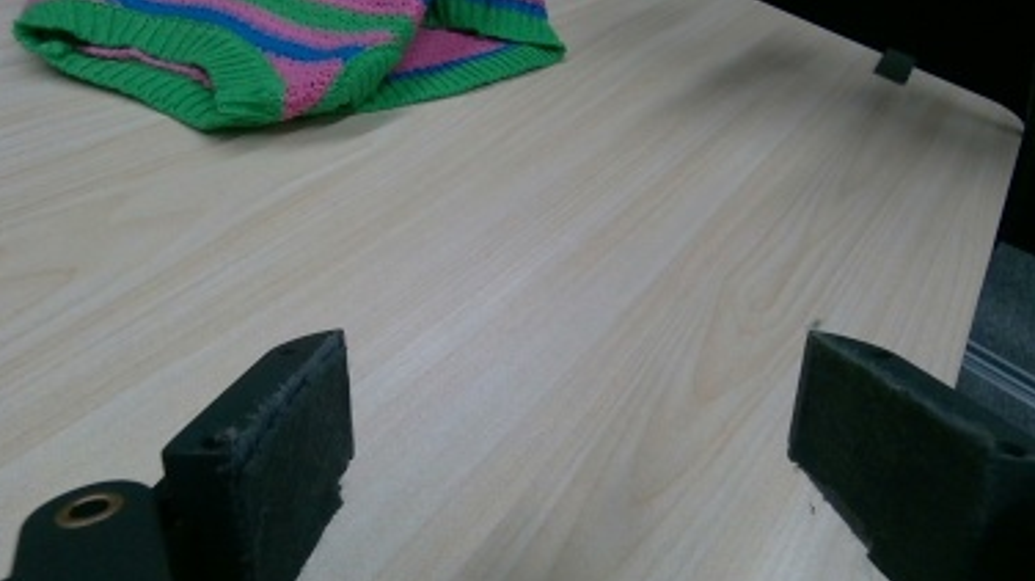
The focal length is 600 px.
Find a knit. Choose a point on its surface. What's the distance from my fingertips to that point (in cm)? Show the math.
Where the fingertips would meet: at (571, 367), depth ≈ 11.4 cm
Knit: at (238, 61), depth ≈ 23.6 cm
Forward = object depth − fingertip depth = 23.6 − 11.4 = 12.2 cm
Right of the fingertips ≈ -12.2 cm
Down from the fingertips ≈ -11.3 cm
Distance = √(forward² + right² + down²) = √(12.2² + (-12.2)² + (-11.3)²) = 20.6 cm
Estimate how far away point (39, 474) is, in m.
0.139
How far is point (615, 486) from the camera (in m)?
0.163
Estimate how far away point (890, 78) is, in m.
0.374
